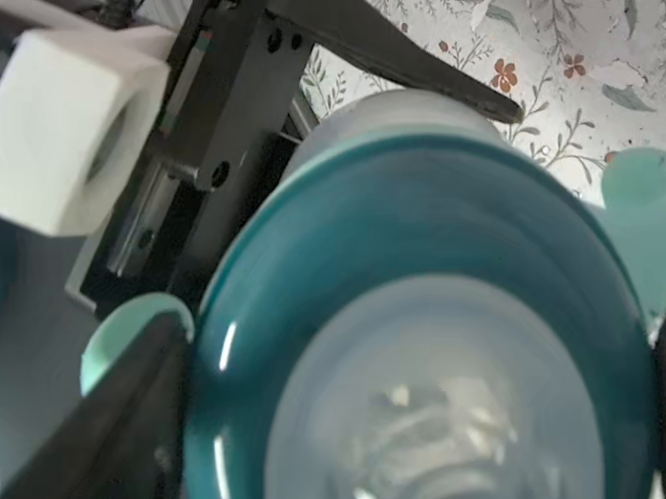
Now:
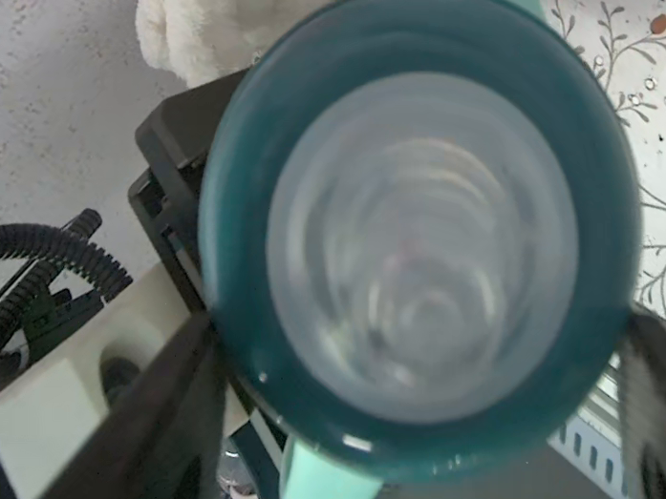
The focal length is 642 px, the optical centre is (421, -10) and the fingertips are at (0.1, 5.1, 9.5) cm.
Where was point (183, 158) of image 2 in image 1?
[278, 8]
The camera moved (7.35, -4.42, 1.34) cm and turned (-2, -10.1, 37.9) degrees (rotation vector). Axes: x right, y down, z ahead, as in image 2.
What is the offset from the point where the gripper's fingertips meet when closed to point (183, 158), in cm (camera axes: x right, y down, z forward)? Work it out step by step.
In image 1: (278, 8)
Lens distortion: small
Corrected for the turn = (278, 8) rotated by (2, 10.1, -37.9) degrees = (419, 33)
Shift in x = 419 - 183 = 236 px
Pixels from centre = 419 - 421 = -2 px
Depth = (focal length * move right - pixels from centre * move ahead) / shift = (642 * 7.35 - (-2) * 1.34) / 236 = (4718.7 - (-2.68)) / 236 = 4721.38 / 236 = 20.0 cm
Right of the camera ≈ -7.4 cm
Down from the camera ≈ 4.9 cm
Offset = (right, down, depth) - fingertips = (-7.4, 4.9, 20.0) - (0.1, 5.1, 9.5) = (-7.5, -0.2, 10.5) cm
Is that point where the fingertips would close? no
